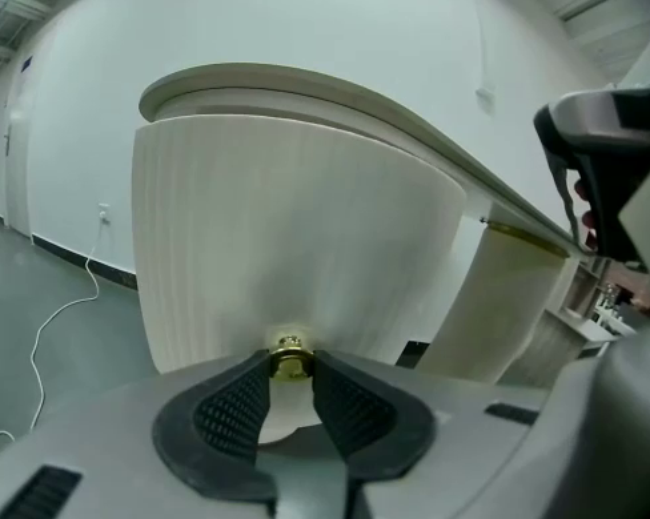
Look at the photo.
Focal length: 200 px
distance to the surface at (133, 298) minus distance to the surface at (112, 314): 0.13 m
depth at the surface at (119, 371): 0.50 m
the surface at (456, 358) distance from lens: 0.60 m
